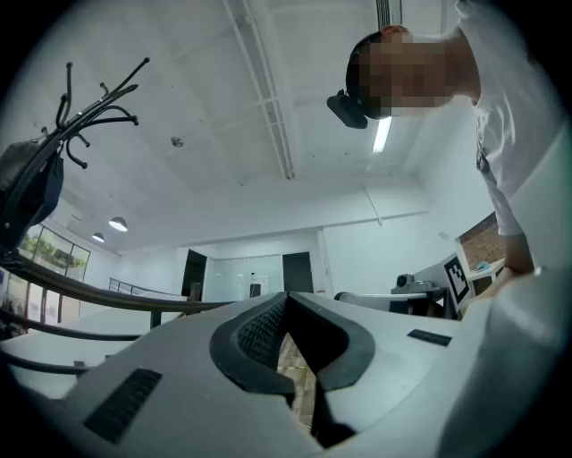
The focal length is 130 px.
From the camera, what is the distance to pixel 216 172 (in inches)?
124.20

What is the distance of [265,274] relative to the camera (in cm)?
462.3

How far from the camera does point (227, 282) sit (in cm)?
454.7

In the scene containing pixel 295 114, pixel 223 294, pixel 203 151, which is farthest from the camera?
pixel 223 294

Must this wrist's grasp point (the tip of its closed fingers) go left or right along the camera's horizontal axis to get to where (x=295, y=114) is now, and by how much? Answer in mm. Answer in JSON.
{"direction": "right", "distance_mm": 147}

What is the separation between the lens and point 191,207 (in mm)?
3506

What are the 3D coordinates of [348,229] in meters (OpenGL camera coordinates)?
(1.247, -0.006, -2.617)

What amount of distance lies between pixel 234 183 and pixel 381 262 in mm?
3906

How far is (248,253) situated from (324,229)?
3.295 metres

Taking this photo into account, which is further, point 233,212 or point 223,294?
point 223,294

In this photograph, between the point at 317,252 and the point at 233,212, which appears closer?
the point at 233,212

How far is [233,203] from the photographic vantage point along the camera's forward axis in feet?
10.762

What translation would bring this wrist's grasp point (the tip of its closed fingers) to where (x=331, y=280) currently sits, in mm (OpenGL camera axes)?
(827, -916, -2288)

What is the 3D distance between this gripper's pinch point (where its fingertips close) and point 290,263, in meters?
5.174

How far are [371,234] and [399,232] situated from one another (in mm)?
678

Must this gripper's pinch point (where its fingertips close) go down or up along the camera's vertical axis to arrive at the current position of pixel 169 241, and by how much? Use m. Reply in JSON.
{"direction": "down", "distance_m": 0.318}

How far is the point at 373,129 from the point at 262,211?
3044 millimetres

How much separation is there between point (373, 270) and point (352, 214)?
120.2cm

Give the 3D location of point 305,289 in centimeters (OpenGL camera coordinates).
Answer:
(67.6, -222.1, -471.7)

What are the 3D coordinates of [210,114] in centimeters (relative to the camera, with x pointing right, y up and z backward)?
(-144.2, 216.2, -190.3)

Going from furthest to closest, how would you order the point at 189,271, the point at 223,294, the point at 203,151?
the point at 189,271 → the point at 223,294 → the point at 203,151

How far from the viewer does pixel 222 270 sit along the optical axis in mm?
4744

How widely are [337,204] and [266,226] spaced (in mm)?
1607

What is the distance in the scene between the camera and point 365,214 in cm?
262.5

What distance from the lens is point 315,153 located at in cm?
281.9

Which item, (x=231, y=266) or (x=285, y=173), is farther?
(x=231, y=266)

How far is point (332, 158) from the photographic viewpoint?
2.935 metres
